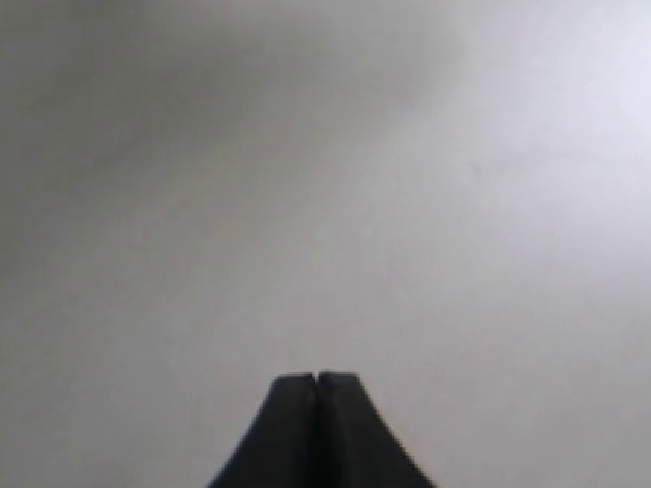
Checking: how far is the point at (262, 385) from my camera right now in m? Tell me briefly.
Looks like 0.198 m.
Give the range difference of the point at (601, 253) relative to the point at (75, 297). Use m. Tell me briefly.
The point at (601, 253) is 0.074 m farther back.
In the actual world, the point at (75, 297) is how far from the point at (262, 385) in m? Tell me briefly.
Somewhere around 0.053 m.
